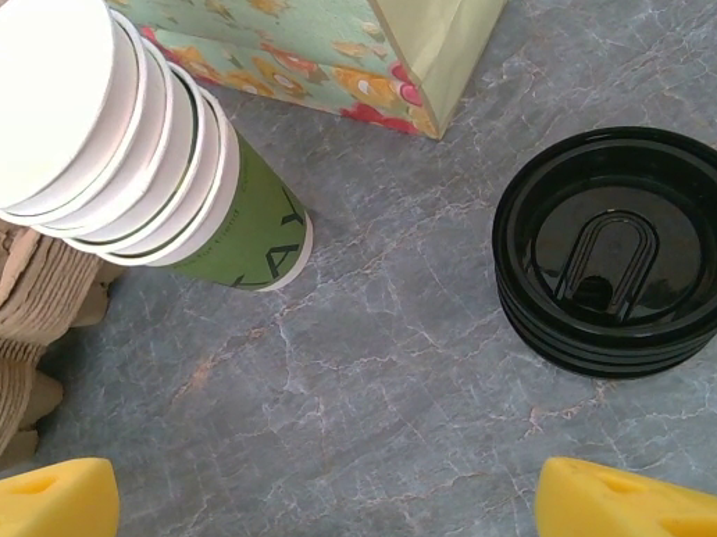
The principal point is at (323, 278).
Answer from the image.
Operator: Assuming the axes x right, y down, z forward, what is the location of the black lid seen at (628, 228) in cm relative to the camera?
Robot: (12.0, -2.0, 21.3)
